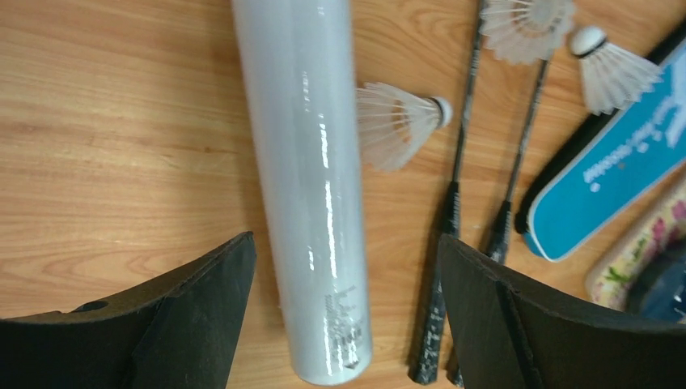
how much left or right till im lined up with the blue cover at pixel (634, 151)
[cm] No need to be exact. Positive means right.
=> 32
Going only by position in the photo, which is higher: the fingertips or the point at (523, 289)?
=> the fingertips
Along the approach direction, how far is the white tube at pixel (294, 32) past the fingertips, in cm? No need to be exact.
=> 10
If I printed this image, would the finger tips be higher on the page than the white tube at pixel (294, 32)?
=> no
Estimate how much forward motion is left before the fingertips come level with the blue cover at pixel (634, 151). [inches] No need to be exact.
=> 8
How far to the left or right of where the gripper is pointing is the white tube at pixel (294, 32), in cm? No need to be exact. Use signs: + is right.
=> -3
